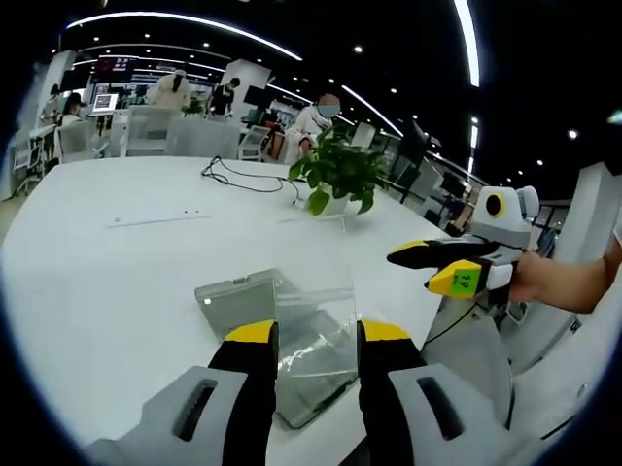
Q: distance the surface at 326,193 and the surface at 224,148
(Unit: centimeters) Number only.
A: 78
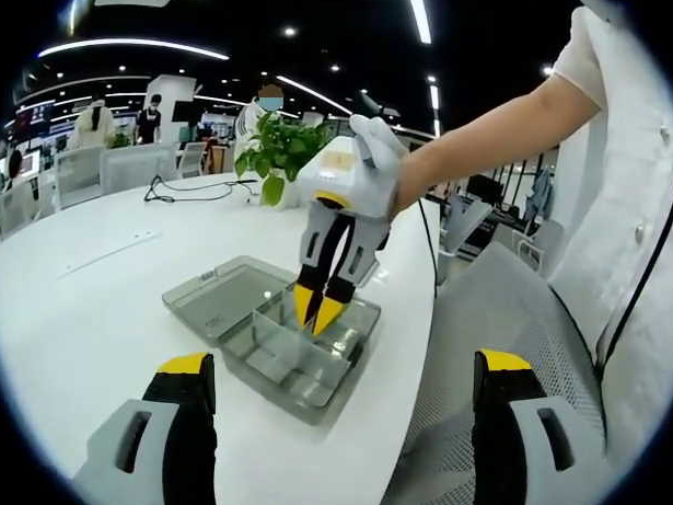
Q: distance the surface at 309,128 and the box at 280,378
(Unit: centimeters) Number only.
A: 69
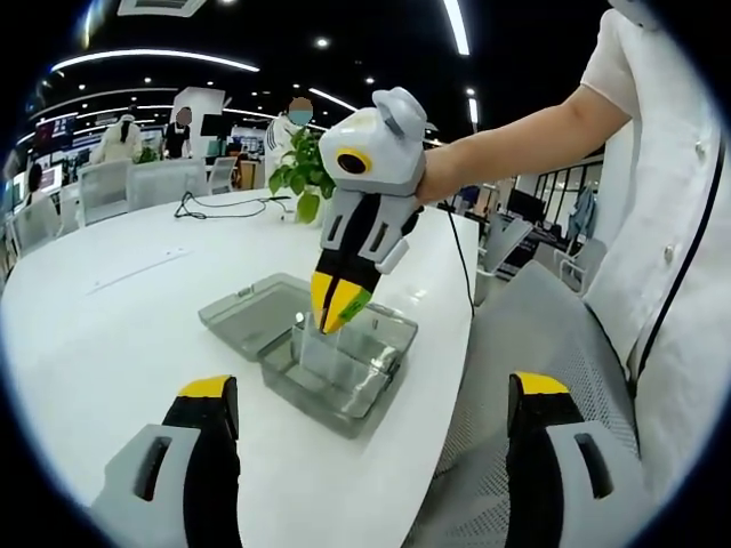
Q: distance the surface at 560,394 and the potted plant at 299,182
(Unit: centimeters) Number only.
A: 73
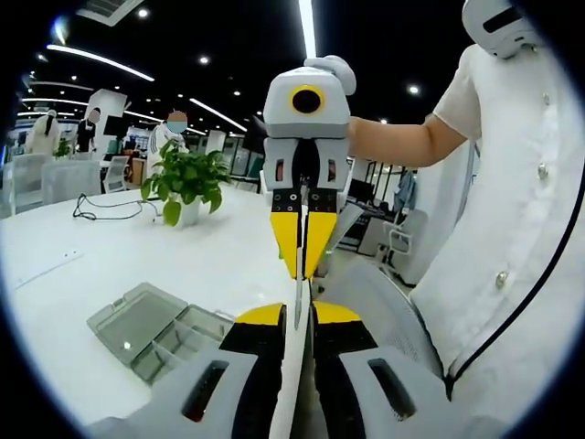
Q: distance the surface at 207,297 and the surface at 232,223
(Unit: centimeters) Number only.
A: 53
